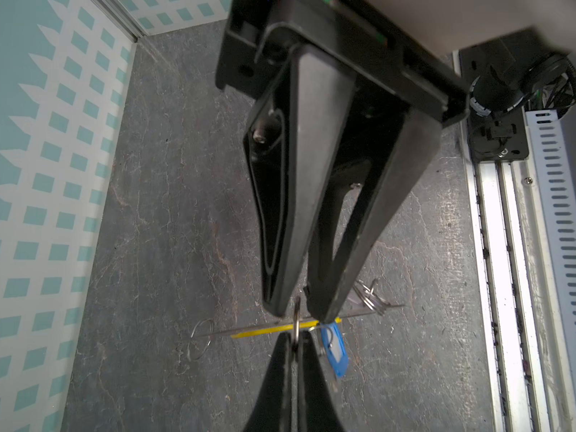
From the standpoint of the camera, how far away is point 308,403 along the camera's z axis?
0.06 metres

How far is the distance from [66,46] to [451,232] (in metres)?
0.80

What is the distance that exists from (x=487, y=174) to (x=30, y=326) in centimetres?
81.8

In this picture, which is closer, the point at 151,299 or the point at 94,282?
the point at 151,299

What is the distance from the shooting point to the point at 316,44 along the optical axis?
6.9cm

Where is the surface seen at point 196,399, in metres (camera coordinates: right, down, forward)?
(-0.152, 0.284, 0.412)

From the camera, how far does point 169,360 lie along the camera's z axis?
436 millimetres

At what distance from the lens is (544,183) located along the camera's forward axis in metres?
0.33

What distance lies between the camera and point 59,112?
1.623 feet

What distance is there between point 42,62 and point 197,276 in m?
0.49

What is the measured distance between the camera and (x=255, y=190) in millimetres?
111

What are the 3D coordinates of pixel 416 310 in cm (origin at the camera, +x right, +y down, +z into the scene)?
(18.7, 12.8, 35.0)

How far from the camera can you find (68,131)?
20.12 inches

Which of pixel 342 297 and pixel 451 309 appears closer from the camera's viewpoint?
pixel 342 297

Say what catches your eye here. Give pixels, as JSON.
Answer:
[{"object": "blue tag", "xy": [335, 353]}]

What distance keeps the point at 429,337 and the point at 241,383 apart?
0.29 meters

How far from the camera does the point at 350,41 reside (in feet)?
0.24

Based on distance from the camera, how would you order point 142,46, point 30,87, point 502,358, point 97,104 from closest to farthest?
1. point 502,358
2. point 30,87
3. point 97,104
4. point 142,46
